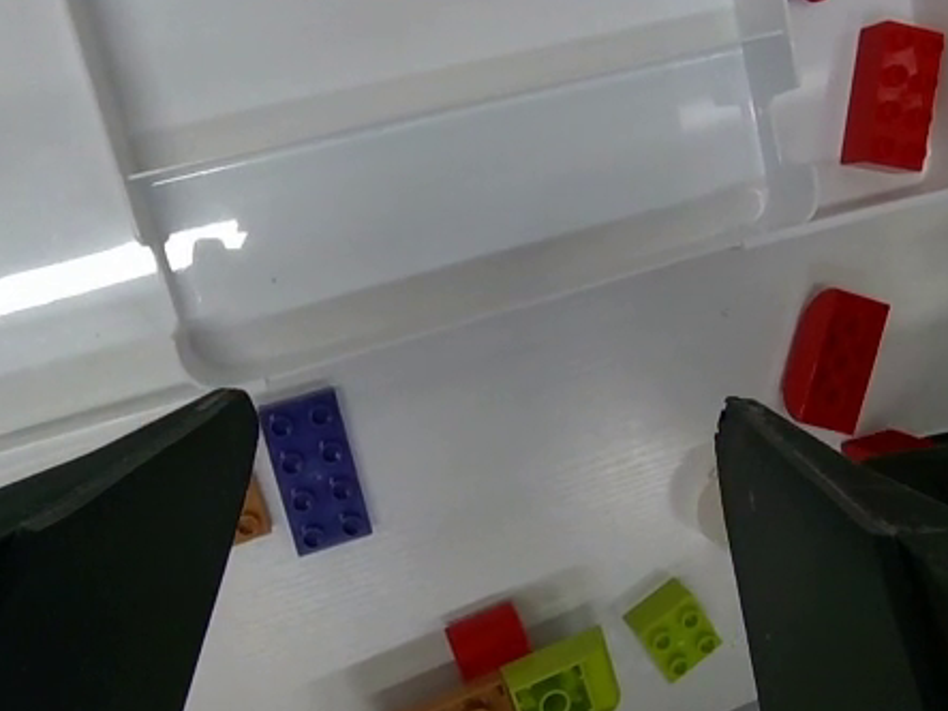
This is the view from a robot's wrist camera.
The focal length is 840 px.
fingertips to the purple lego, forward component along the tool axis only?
8.6 centimeters
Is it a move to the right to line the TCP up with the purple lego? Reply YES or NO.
NO
